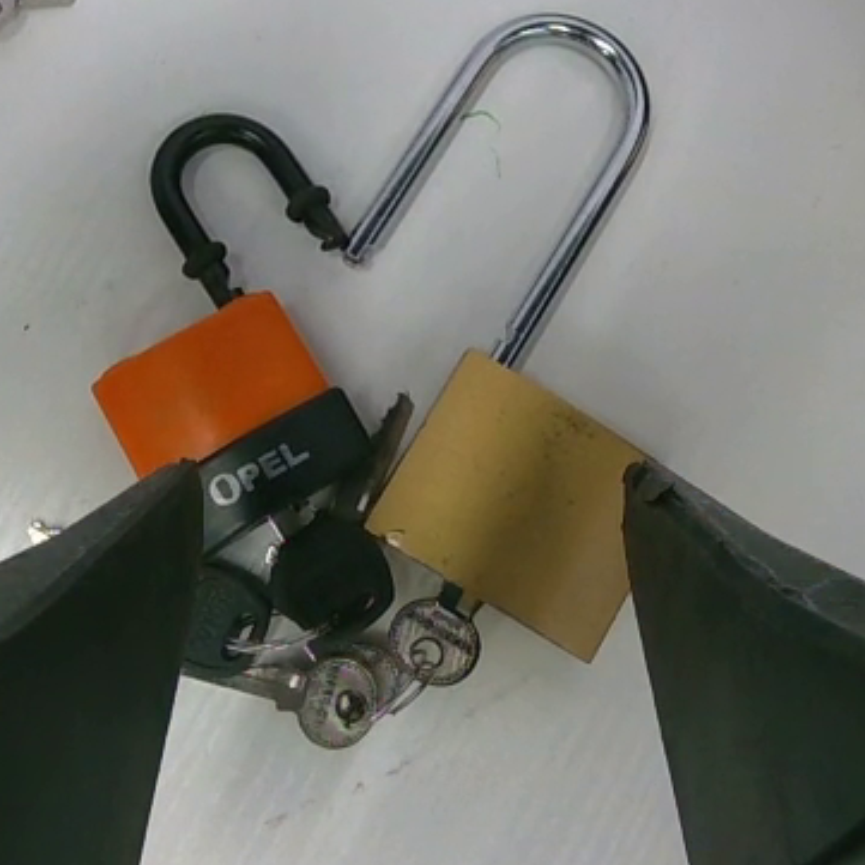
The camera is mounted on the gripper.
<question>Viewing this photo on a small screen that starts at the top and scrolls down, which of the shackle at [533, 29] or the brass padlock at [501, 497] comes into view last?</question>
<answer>the brass padlock</answer>
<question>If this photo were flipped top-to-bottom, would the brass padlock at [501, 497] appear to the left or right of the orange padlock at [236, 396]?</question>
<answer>right</answer>
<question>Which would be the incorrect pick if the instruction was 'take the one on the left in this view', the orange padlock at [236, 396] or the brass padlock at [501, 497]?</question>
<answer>the brass padlock</answer>
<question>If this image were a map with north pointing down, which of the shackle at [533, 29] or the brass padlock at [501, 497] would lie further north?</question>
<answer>the brass padlock</answer>
